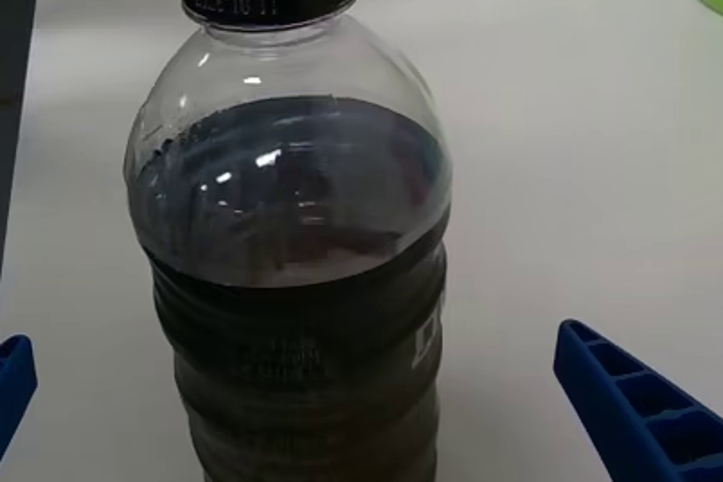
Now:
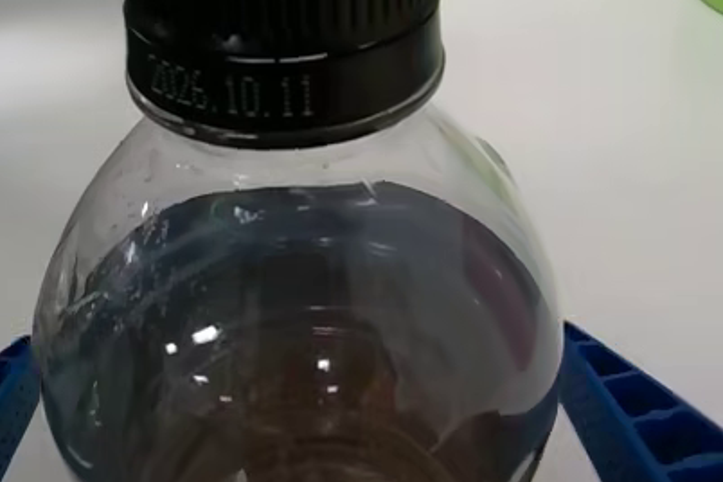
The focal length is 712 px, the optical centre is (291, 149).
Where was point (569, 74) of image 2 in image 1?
[568, 61]
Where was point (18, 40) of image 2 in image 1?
[89, 37]
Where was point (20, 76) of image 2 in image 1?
[92, 66]
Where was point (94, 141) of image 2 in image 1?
hidden
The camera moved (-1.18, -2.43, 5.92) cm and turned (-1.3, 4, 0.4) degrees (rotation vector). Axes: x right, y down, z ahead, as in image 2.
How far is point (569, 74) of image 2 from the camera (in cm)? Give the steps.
Same point in image 1: (568, 61)
Lens distortion: small
With the camera's turn undone = (568, 61) rotated by (1.3, -4, -0.4) degrees = (512, 45)
Disparity in x = 512 − 569 = -57 px
Pixels from centre = 512 − 291 = 221 px
Depth = (focal length × move right − pixels from centre × move ahead) / disparity = (712 × (-1.18) − 221 × 5.92) / (-57) = (-840.16 − 1308.32) / (-57) = -2148.48 / (-57) = 37.7 cm
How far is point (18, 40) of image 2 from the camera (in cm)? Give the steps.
Same point in image 1: (89, 37)
Lens distortion: small
With the camera's turn undone = (89, 37) rotated by (1.3, -4, -0.4) degrees = (32, 19)
Disparity in y = 19 − 40 = -21 px
Pixels from centre = 19 − 149 = -130 px
Depth = (focal length × move down − pixels from centre × move ahead) / disparity = (712 × (-2.43) − (-130) × 5.92) / (-21) = (-1730.16 − (-769.6)) / (-21) = -960.56 / (-21) = 45.7 cm
